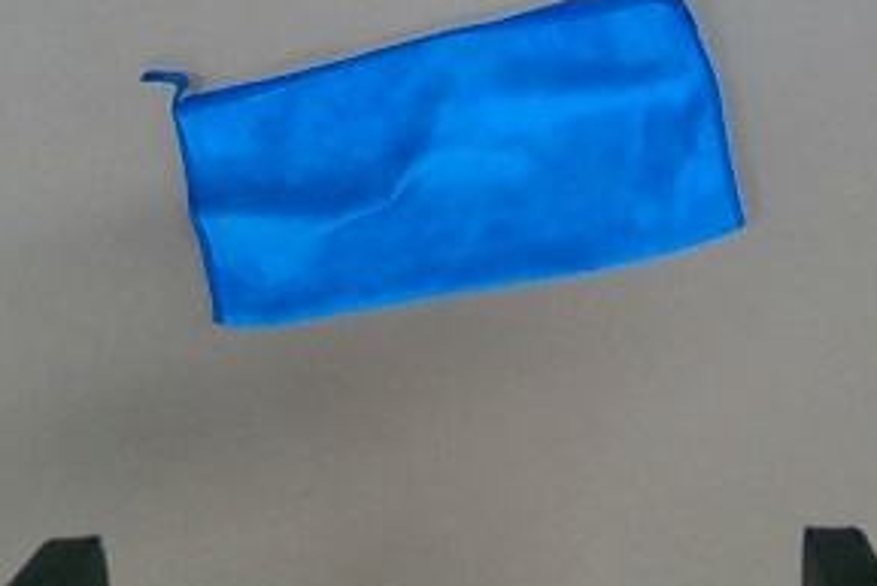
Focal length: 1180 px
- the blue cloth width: 5 inches.
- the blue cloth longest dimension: 12 inches.
